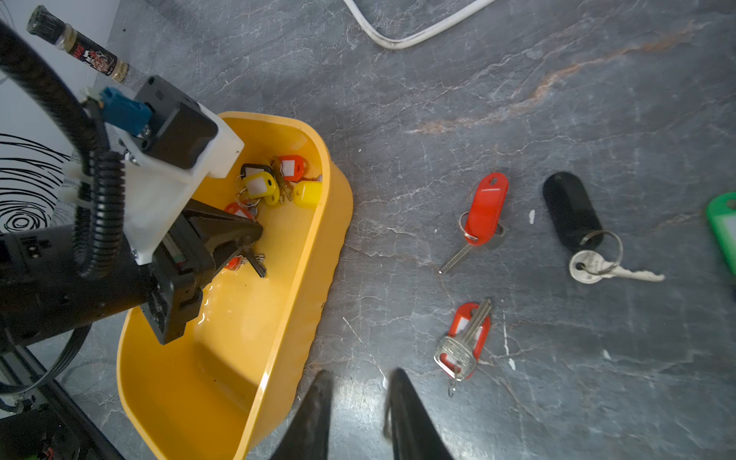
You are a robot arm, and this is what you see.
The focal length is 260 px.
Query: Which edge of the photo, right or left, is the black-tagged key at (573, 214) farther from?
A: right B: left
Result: B
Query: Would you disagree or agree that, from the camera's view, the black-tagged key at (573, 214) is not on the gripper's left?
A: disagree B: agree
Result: B
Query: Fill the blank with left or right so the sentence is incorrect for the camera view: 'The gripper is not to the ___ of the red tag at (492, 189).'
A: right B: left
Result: B
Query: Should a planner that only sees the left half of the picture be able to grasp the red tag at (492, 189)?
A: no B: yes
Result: A
